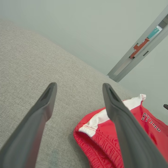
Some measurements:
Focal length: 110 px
The surface at (46, 103) sits 0.079 meters from the camera.
The surface at (166, 101) sits 0.822 meters from the camera.
The shorts at (154, 132) sits 0.296 meters from the camera.
The surface at (167, 82) sits 0.741 meters from the camera.
The surface at (121, 27) sits 0.602 meters from the camera.
The surface at (153, 68) sits 0.700 meters from the camera.
Measured in 3D, the distance from the surface at (153, 68) to the shorts at (154, 132) is 0.518 meters.
